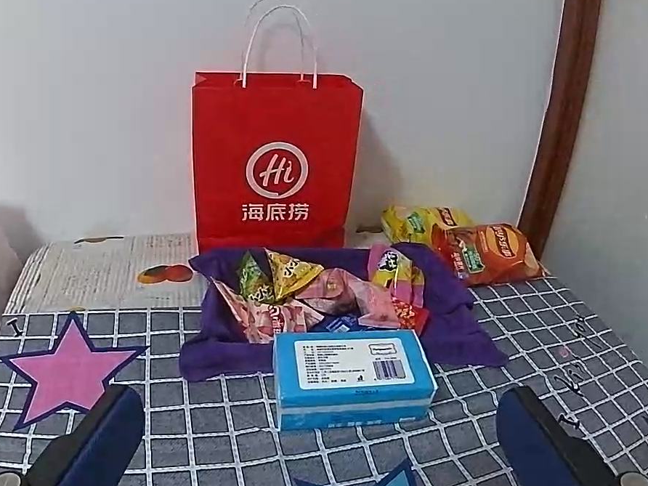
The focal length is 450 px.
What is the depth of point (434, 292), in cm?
63.1
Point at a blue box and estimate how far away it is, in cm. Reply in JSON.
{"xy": [354, 378], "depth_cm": 42.3}
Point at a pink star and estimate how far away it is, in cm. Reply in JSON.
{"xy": [67, 370], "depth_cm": 45.0}
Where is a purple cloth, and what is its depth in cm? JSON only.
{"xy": [444, 334], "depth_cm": 56.6}
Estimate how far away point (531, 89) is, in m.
0.772
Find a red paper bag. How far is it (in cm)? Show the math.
Location: (277, 160)
Edge pixels: (192, 128), (359, 128)
Span in the image = 359 - 192 = 167 px
True span ~ 22.4 cm
Depth = focal length * true span / span in the image = 450 * 22.4 / 167 = 60.4 cm
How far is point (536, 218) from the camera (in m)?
0.899
